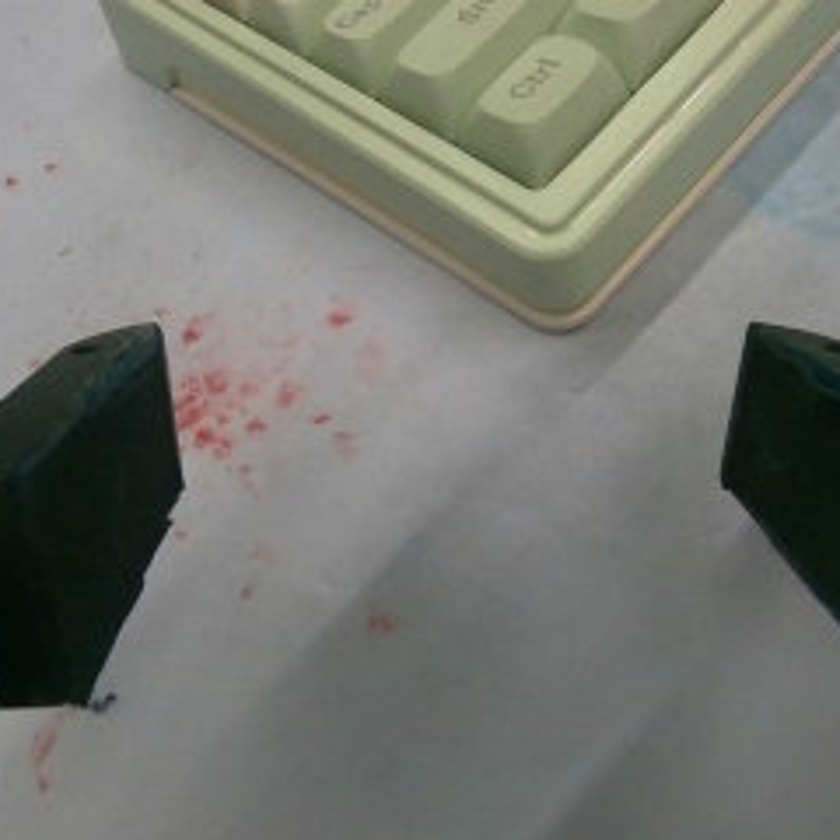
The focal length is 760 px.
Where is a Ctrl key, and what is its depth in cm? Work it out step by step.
Pixel: (554, 96)
Opposite edges: (492, 165), (594, 54)
Span in pixels = sqrt((594 - 492)^2 + (165 - 54)^2) = 151 px
Physical span ≈ 2.2 cm
Distance from the camera = focal length * physical span / span in pixels = 760 * 2.2 / 151 = 11.1 cm
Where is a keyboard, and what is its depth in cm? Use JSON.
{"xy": [523, 131], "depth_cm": 11.3}
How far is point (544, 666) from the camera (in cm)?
10.9
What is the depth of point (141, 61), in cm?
18.4
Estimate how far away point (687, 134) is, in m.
0.117
